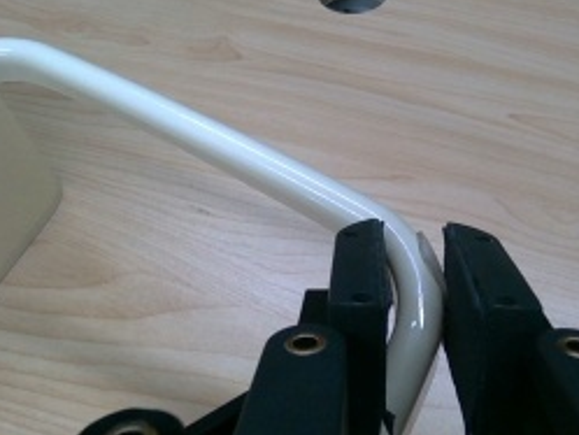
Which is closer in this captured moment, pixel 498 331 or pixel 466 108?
pixel 498 331

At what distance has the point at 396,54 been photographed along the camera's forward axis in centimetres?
32.0

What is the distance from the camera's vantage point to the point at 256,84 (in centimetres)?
32.0

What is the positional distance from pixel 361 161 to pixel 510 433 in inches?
8.31

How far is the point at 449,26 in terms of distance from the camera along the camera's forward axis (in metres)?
0.33

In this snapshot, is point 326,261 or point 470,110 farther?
point 470,110

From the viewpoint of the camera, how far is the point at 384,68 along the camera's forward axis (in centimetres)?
31.4

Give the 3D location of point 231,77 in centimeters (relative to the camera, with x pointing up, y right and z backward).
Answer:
(8.7, -3.5, -32.6)

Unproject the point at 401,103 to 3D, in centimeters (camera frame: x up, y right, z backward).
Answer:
(6.8, 6.6, -29.4)

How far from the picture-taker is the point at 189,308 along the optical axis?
0.24 metres

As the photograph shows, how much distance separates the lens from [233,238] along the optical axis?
257mm

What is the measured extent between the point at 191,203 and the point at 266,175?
0.17m

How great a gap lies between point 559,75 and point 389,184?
0.445ft

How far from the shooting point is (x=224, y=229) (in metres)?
0.26

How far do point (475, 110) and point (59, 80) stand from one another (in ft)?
0.72

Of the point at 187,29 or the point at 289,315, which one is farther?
the point at 187,29

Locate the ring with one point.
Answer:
(166, 126)

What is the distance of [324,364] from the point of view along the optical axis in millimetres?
65
